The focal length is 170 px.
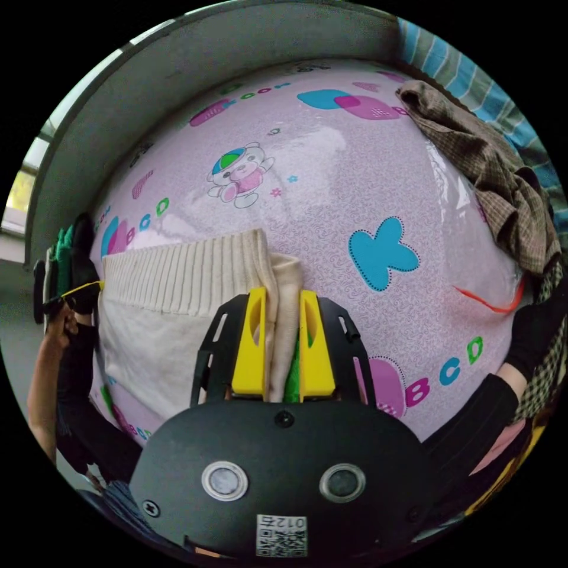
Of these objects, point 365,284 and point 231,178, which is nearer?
point 365,284

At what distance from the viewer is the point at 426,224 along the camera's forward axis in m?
0.148

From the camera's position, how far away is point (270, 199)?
186mm

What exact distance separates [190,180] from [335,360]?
320 millimetres

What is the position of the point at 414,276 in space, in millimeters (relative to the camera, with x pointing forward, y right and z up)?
(149, 141, 13)

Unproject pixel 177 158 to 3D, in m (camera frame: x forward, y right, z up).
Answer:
(0.237, -0.224, 0.270)

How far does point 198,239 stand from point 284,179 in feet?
0.452

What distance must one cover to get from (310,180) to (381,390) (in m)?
0.260

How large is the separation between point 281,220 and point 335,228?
0.200 ft

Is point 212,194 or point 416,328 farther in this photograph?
point 212,194

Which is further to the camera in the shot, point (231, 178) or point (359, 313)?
point (231, 178)

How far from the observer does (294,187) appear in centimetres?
18.1

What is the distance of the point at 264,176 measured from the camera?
0.626 ft

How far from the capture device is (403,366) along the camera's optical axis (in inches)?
5.59

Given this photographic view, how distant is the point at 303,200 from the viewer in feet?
0.583

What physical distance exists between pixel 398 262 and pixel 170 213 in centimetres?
33.3

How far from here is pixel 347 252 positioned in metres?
0.164

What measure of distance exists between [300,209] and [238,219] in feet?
0.254

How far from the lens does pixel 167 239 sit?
21.4 cm

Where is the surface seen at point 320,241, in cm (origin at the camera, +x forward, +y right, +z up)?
(17.0, 3.8, 5.0)

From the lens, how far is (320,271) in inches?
6.59
